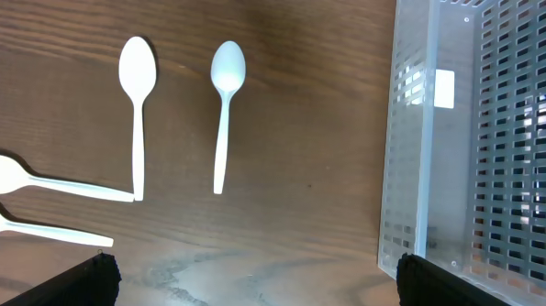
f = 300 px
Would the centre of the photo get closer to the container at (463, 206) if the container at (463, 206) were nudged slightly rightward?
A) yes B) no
B) no
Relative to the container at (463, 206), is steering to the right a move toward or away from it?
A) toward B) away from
A) toward
